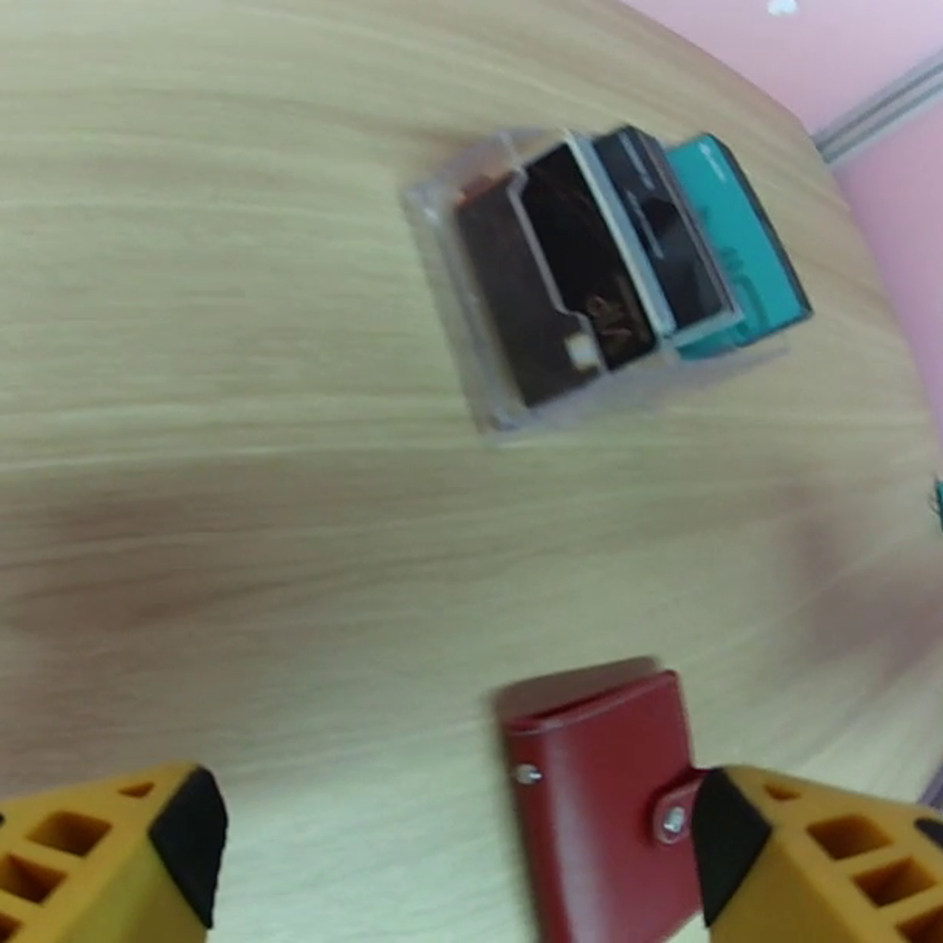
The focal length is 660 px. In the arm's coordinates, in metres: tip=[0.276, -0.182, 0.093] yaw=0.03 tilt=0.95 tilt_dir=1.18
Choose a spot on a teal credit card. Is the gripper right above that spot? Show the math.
Teal credit card: at (751, 253)
Spot straight below the gripper: (297, 763)
Error right in the picture ~ 0.136 m
Error up in the picture ~ 0.173 m
Picture right, in the arm's axes = (cos(yaw), sin(yaw)) = (cos(0.03), sin(0.03)) = (1.000, 0.030)
Picture up, in the arm's axes = (-sin(yaw), cos(yaw)) = (-0.030, 1.000)
Move = error right * picture right + error up * picture up = 0.136 * (1.000, 0.030) + 0.173 * (-0.030, 1.000) = (0.131, 0.177) m
Target = tip + move = (0.276, -0.182) + (0.131, 0.177) = (0.407, -0.005) m
Length of the move = sqrt(0.131**2 + 0.177**2) = 0.220 m
Lined up (within 0.02 m)? 0.220 >= 0.02, so no
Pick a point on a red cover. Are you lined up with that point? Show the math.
Red cover: at (596, 739)
Spot straight below the gripper: (297, 763)
Error right in the picture ~ 0.090 m
Error up in the picture ~ 0.005 m
Picture right, in the arm's axes = (cos(yaw), sin(yaw)) = (cos(0.03), sin(0.03)) = (1.000, 0.030)
Picture up, in the arm's axes = (-sin(yaw), cos(yaw)) = (-0.030, 1.000)
Move = error right * picture right + error up * picture up = 0.090 * (1.000, 0.030) + 0.005 * (-0.030, 1.000) = (0.090, 0.008) m
Target = tip + move = (0.276, -0.182) + (0.090, 0.008) = (0.366, -0.174) m
Length of the move = sqrt(0.090**2 + 0.008**2) = 0.090 m
Lined up (within 0.02 m)? 0.090 >= 0.02, so no
